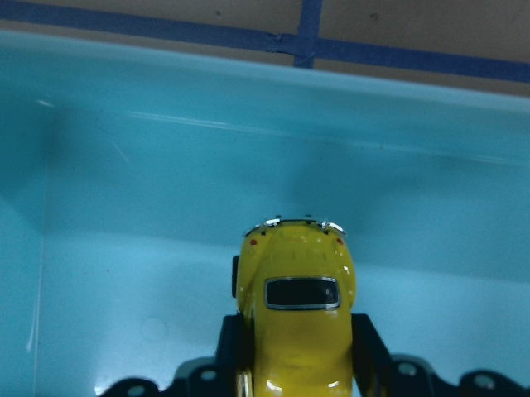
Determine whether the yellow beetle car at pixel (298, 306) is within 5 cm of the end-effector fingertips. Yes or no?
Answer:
Yes
